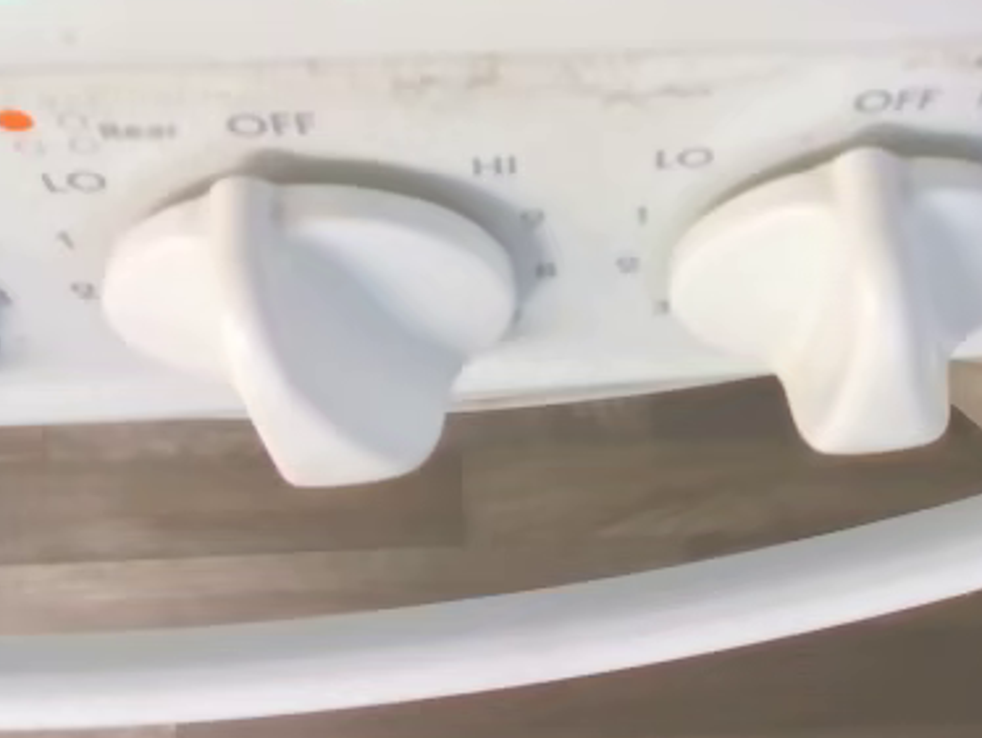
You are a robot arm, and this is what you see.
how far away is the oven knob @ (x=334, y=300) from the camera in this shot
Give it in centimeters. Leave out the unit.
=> 18.2
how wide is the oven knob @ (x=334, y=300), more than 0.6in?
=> yes
